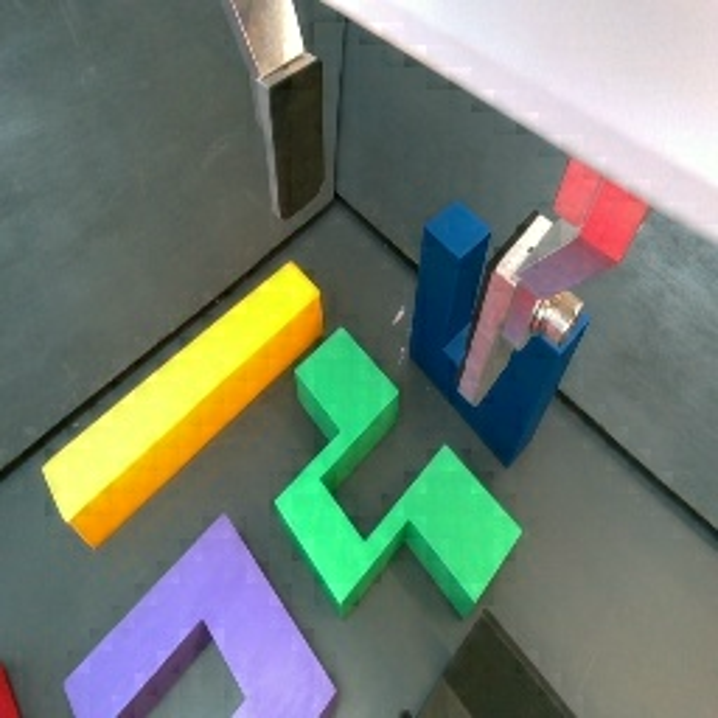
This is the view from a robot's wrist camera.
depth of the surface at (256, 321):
32.0 centimeters.
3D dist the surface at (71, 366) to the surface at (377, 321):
23.3 centimeters.
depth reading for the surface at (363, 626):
26.1 centimeters.
